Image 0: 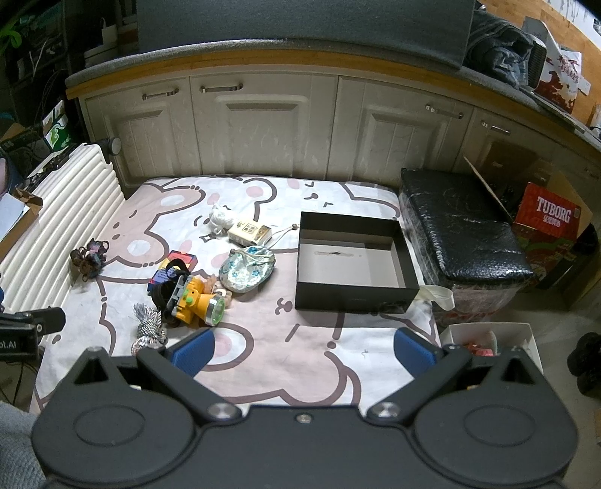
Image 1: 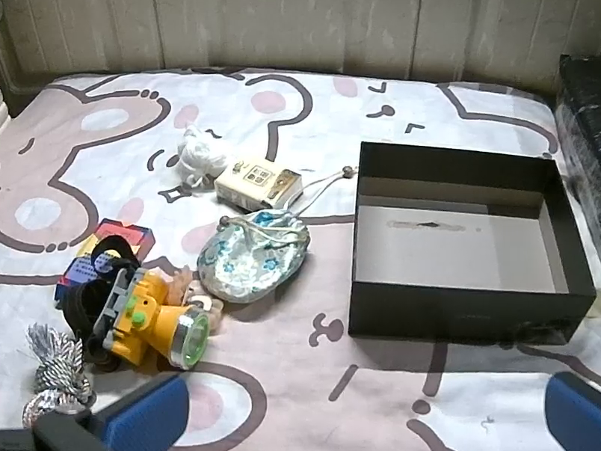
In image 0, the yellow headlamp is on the left.
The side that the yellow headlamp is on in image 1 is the left.
